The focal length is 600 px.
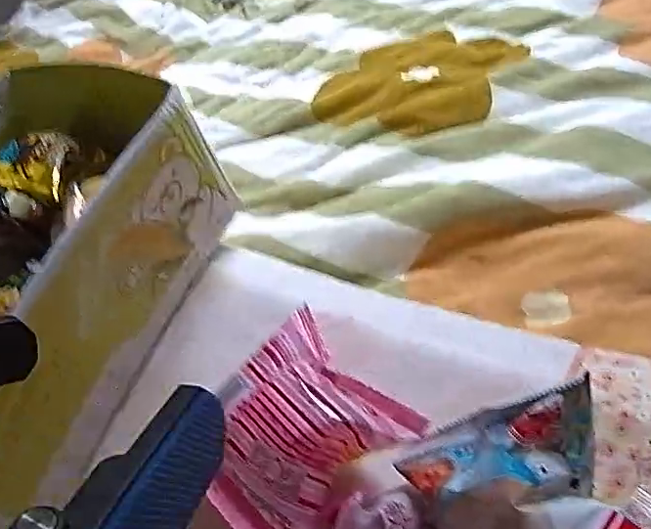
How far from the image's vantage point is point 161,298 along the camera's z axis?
409 millimetres

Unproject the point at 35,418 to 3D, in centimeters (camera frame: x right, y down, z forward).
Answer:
(-18.0, 9.3, 32.8)

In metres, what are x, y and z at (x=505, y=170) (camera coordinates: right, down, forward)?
(0.195, -0.102, 0.629)

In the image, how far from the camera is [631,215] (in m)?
0.560

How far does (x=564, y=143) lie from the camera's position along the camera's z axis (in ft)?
2.081

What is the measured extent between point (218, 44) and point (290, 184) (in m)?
0.428

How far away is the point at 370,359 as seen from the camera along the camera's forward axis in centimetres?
36.3

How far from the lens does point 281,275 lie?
424 millimetres

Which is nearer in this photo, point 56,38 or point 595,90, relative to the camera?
point 595,90

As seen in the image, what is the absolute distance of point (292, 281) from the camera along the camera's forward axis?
41.7 centimetres

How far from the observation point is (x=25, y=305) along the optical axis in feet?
1.009

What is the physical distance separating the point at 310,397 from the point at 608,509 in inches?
5.75

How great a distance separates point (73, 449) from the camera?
1.175 ft

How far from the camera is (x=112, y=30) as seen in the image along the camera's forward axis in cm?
107.9

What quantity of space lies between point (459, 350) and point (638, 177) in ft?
1.224

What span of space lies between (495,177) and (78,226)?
0.446 meters

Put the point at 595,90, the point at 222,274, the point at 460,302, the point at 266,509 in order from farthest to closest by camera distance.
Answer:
the point at 595,90 > the point at 460,302 > the point at 222,274 > the point at 266,509

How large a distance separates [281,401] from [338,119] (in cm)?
56.3

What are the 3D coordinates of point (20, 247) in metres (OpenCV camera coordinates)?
(-0.233, -0.008, 0.412)

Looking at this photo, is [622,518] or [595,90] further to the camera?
[595,90]

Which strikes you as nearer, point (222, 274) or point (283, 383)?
point (283, 383)

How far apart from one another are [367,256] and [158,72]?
615mm

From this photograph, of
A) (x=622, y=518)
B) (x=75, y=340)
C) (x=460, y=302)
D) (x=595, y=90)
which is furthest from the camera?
(x=595, y=90)
